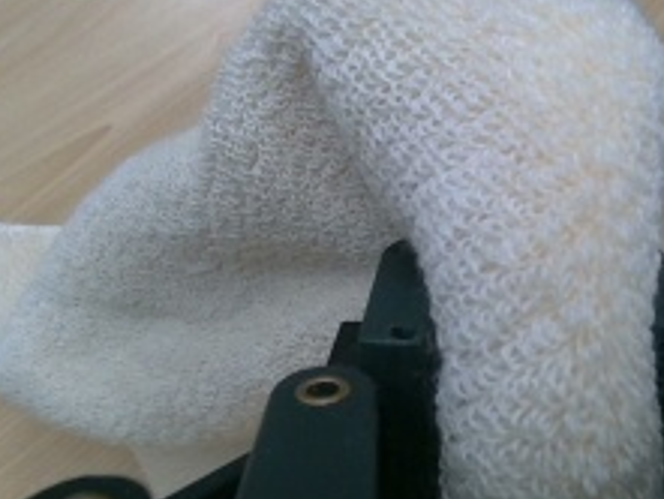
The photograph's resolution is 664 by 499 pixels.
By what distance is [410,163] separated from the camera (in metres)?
0.09

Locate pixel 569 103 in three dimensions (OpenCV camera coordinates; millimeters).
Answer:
(30, -19, 79)

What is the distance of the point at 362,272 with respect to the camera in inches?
5.21

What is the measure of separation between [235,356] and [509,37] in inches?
4.36

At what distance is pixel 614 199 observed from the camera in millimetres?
76

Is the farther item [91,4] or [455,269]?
[91,4]

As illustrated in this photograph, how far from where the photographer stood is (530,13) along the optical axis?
85 mm

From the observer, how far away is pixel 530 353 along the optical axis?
73 mm

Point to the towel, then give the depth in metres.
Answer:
(536, 235), 0.076 metres

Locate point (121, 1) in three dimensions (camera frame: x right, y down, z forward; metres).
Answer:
(-0.105, -0.128, 0.359)

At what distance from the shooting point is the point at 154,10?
0.35 m

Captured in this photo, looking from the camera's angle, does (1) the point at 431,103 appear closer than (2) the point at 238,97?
Yes

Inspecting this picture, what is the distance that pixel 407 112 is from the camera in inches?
3.39

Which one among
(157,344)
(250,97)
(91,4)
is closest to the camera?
(250,97)

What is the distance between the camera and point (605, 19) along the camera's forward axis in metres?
0.08

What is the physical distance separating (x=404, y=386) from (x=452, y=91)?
3.8 cm

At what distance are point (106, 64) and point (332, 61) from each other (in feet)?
0.90

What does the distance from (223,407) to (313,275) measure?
0.05m
